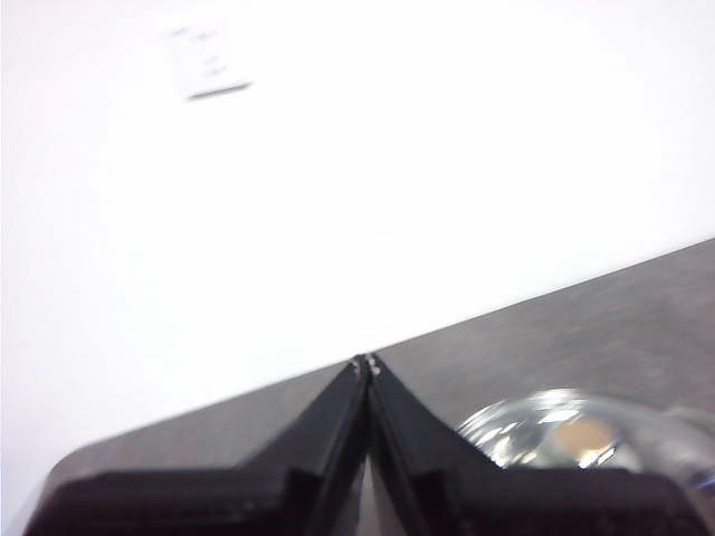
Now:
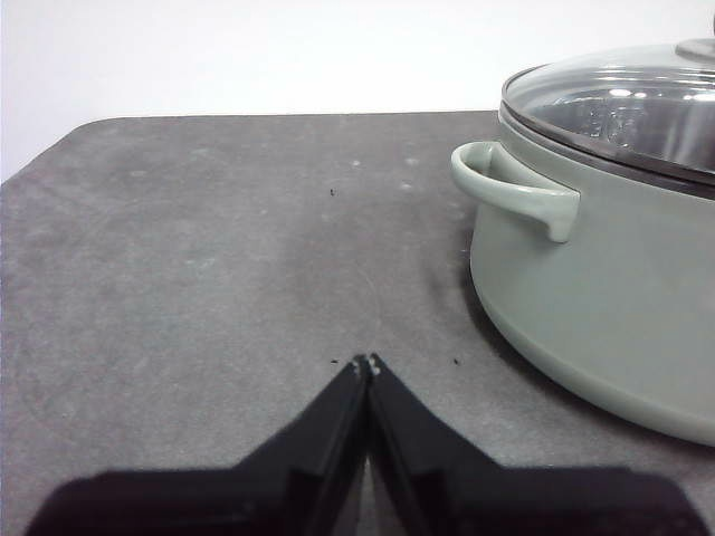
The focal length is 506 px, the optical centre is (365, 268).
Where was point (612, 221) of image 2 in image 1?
out of view
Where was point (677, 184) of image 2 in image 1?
out of view
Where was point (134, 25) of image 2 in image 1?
[83, 373]
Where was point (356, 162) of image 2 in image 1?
hidden
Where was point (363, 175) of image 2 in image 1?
hidden
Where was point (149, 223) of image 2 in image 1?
out of view
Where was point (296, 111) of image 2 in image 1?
[241, 389]
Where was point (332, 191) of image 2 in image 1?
hidden
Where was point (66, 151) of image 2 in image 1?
hidden
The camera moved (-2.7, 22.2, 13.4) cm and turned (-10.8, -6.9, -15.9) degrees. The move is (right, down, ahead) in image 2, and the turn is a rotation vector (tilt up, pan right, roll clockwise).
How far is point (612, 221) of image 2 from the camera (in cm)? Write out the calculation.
Same point in image 1: out of view, so can't triangulate
Depth by eye ≈ 21.0 cm
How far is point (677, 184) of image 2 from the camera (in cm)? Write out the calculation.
Same point in image 1: out of view, so can't triangulate
Depth by eye ≈ 18.9 cm
